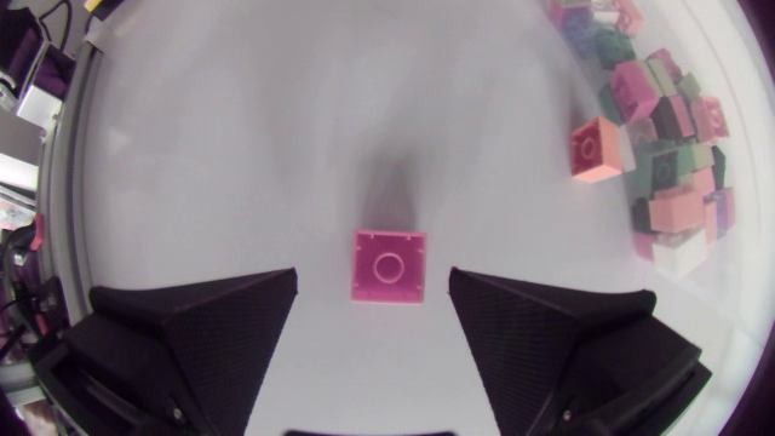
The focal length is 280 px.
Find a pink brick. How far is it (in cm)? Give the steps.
Pixel: (389, 252)
Opposite edges: (354, 265), (423, 268)
Size in pixels = sqrt((423 - 354)**2 + (268 - 265)**2) = 69 px
Actual size ~ 3.0 cm
Depth = focal length * actual size / size in pixels = 280 * 3.0 / 69 = 12.2 cm
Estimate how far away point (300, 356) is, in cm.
13.2
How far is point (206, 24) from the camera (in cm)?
16.6
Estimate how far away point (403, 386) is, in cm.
12.9
